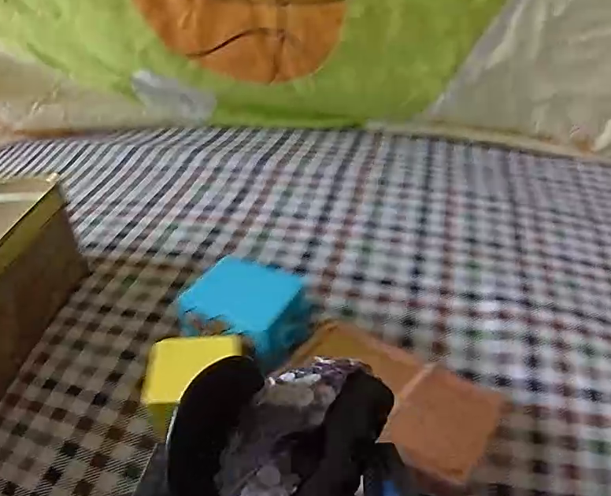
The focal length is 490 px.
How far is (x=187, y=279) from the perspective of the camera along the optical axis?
0.228 metres

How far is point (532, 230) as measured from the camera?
260mm

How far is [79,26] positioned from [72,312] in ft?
0.800

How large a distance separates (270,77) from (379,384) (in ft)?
0.899

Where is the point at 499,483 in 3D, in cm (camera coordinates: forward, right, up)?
(13.5, 6.5, -7.4)

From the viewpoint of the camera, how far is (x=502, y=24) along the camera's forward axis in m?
0.286

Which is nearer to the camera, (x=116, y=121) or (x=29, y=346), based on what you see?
(x=29, y=346)

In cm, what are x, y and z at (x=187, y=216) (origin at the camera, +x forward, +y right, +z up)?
(28.0, -6.9, 2.0)

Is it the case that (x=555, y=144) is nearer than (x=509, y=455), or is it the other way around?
(x=509, y=455)

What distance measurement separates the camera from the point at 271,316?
0.530ft

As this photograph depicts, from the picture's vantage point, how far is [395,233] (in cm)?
25.7

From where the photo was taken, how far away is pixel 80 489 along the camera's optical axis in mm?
134

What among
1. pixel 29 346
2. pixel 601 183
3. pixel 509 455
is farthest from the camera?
pixel 601 183

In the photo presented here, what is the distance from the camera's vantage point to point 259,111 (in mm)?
364

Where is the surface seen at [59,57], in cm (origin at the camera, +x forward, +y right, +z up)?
(34.7, -19.9, 16.9)

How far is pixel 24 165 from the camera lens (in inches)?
14.81

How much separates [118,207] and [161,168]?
5.4cm

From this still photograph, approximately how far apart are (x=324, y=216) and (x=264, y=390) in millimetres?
180

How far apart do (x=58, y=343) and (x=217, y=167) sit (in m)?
0.174

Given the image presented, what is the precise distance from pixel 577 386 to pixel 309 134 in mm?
269

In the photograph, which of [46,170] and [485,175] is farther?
[46,170]

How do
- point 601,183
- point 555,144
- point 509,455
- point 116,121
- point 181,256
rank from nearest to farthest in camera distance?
1. point 509,455
2. point 181,256
3. point 601,183
4. point 555,144
5. point 116,121

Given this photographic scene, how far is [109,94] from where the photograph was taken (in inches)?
14.67
